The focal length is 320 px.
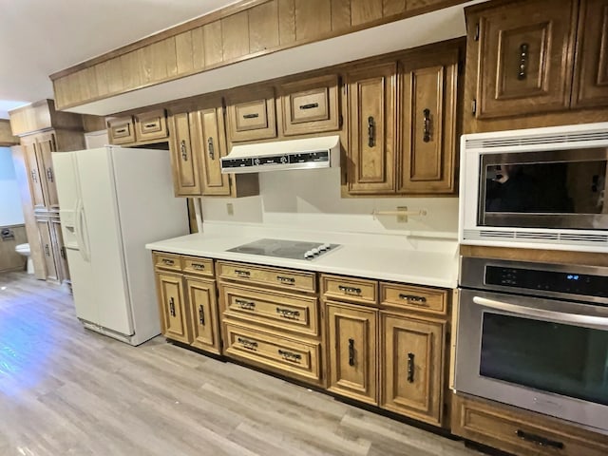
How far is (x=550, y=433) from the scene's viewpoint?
59.0 inches

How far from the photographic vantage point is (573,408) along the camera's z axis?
143 centimetres

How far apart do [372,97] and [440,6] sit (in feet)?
2.07

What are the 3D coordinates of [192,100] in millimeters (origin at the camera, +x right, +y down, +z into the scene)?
(-951, -1089, 2725)

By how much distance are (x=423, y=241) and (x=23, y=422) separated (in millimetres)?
2923

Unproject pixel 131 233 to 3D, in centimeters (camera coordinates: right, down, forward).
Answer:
(-154, 5, 286)

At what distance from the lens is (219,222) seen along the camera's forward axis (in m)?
3.25

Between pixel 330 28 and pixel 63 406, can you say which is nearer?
pixel 330 28

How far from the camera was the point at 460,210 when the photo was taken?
1.54 meters

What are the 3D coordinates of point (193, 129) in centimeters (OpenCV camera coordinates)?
(-96, -85, 277)

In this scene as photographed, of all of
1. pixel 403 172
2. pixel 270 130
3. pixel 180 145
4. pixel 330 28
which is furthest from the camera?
pixel 180 145

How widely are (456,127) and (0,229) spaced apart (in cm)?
710

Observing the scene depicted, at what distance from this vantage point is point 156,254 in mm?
2885

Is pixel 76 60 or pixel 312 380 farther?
pixel 76 60

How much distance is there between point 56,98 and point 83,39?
3.42 ft

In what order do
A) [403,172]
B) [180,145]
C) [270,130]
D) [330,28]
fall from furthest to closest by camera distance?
[180,145] → [270,130] → [403,172] → [330,28]

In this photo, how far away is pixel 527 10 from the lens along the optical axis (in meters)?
1.32

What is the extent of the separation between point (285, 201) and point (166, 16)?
152 centimetres

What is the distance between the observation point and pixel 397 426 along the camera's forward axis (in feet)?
6.35

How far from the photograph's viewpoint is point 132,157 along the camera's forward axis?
9.28 feet

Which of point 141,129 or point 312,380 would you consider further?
point 141,129

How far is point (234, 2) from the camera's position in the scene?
1.90 metres

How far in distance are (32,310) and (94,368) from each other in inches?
80.7
